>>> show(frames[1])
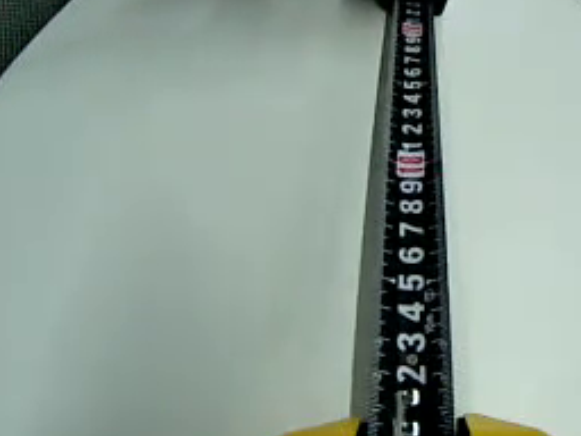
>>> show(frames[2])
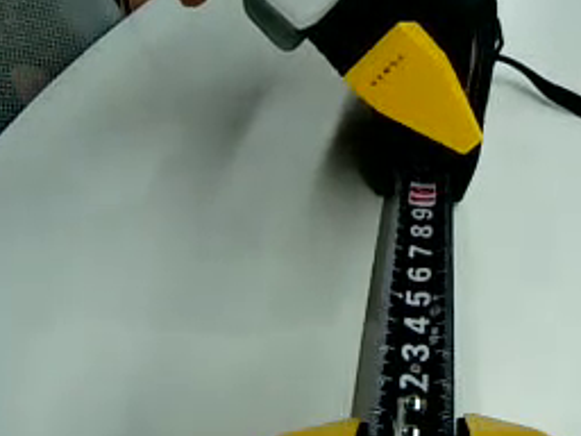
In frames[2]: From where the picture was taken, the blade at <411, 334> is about 14 cm away.
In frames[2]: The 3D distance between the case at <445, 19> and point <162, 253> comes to 14 cm.
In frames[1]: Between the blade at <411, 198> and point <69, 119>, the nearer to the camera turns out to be the blade at <411, 198>.
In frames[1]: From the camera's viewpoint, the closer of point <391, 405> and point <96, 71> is point <391, 405>.
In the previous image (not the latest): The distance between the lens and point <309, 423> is 14 cm.
